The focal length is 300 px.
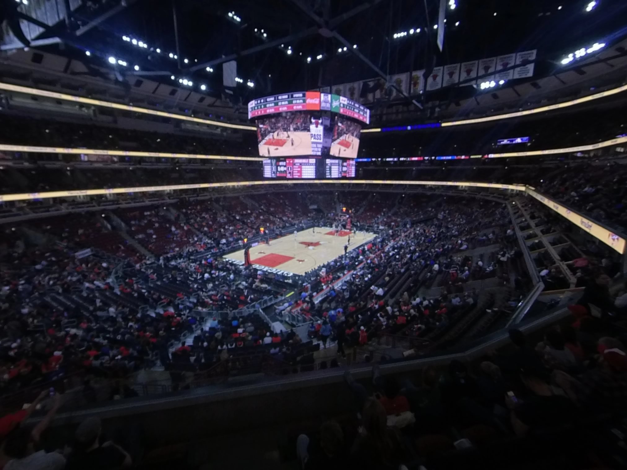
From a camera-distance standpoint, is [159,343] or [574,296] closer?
[574,296]

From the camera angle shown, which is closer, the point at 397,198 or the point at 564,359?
the point at 564,359

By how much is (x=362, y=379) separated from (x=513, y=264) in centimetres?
1071

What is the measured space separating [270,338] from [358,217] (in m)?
29.7

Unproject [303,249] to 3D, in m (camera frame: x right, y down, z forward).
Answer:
(-0.93, 1.20, 25.64)

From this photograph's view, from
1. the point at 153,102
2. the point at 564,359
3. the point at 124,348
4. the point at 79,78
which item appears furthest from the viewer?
the point at 153,102

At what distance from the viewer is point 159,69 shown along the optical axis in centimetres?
2030

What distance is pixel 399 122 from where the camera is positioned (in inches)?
1522

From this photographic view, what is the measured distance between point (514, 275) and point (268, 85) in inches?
1185

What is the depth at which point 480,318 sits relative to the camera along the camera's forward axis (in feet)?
26.0

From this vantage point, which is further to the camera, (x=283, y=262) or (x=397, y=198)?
(x=397, y=198)

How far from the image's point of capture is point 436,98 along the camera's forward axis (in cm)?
3032

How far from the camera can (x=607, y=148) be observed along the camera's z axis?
19.8 meters

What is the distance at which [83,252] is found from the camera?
16892 millimetres

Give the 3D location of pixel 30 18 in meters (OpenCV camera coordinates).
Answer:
(-10.79, -8.24, 11.04)

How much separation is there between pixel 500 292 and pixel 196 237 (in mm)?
20794

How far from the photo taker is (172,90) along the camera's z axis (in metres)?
27.5

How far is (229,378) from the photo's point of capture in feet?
15.9

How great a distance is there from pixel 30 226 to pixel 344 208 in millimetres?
30953

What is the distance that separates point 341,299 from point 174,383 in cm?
811

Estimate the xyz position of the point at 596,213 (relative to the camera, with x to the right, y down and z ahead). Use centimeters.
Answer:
(844, -64, 940)

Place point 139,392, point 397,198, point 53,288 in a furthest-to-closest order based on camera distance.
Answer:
point 397,198 → point 53,288 → point 139,392

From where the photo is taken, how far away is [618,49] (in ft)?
54.9
